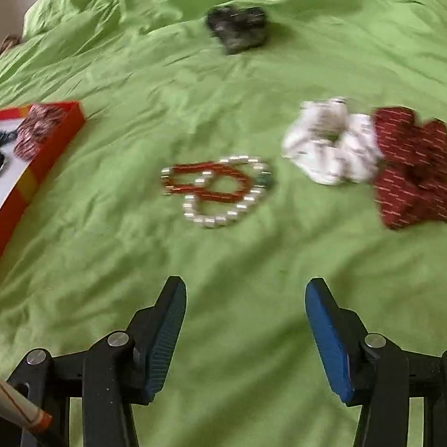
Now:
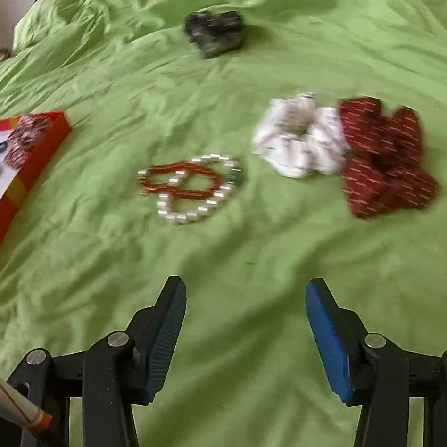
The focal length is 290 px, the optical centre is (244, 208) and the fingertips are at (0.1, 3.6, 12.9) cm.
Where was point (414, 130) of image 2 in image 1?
[444, 142]
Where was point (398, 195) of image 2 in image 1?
[429, 207]
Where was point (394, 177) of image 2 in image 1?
[426, 190]
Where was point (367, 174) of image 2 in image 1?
[400, 185]
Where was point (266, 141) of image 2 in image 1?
[297, 145]
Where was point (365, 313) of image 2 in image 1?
[395, 325]
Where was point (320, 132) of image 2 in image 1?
[354, 139]
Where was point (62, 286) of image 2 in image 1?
[80, 289]
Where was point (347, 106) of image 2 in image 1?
[383, 115]
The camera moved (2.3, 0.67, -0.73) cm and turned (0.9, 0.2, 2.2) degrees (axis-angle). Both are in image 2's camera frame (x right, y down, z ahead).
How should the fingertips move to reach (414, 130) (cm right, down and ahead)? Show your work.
Same point in image 1: (444, 142)
Lens distortion: too large to triangulate
Estimated depth: about 20.1 cm
Right of the camera: about 13.8 cm
Down from the camera: about -6.3 cm
From the fingertips = (right, down, depth) - fingertips = (13.8, -6.3, 20.1) - (0.1, 3.6, 12.9) = (13.7, -9.9, 7.2) cm
Is that point where the fingertips would close? no
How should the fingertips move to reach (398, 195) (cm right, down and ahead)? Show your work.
Same point in image 1: (429, 207)
Lens distortion: too large to triangulate
Estimated depth: about 19.1 cm
Right of the camera: about 11.2 cm
Down from the camera: about -0.9 cm
From the fingertips = (right, down, depth) - fingertips = (11.2, -0.9, 19.1) - (0.1, 3.6, 12.9) = (11.1, -4.5, 6.2) cm
Is that point where the fingertips would close? no
